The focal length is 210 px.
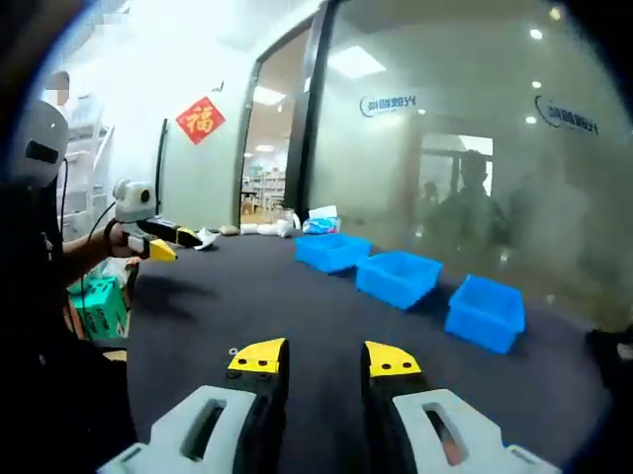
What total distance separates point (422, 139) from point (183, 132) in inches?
67.51

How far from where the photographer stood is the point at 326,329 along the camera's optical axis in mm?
251

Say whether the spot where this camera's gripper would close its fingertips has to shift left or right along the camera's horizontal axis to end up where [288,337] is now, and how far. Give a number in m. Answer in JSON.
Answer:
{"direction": "left", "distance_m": 0.056}

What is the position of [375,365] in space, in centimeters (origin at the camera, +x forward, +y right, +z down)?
(7.9, 2.2, 5.4)

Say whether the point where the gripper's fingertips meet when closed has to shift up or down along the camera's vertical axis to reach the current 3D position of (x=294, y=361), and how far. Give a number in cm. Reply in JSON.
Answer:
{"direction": "down", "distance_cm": 6.6}

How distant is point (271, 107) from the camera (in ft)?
4.40

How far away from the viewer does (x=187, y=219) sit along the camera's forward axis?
1.47m

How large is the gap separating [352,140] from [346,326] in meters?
0.71

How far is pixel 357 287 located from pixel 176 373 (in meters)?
0.32

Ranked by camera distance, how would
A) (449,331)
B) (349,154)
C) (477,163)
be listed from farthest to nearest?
(349,154), (477,163), (449,331)

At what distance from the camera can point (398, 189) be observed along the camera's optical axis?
0.64 meters

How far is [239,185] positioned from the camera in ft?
5.48

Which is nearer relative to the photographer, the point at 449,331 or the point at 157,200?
the point at 449,331

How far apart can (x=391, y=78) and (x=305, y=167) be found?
564 millimetres

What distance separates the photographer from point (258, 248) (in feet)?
1.84

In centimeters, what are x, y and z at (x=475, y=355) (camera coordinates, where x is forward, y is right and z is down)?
(18.9, 19.1, 14.5)

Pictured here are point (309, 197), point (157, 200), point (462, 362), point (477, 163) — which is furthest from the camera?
point (157, 200)

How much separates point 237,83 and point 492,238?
2104mm

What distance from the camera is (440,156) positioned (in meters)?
0.52

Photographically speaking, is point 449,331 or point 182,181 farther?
point 182,181

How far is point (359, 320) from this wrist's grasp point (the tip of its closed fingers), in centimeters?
16.3

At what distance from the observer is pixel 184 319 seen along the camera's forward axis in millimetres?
214

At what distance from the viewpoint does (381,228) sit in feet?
2.33

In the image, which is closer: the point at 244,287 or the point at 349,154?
the point at 244,287

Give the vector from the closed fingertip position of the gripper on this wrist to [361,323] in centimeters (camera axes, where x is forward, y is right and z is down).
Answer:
(14.3, 3.7, 5.5)

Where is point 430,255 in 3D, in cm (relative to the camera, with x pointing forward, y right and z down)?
(58.4, 31.9, 3.7)

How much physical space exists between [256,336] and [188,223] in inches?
66.29
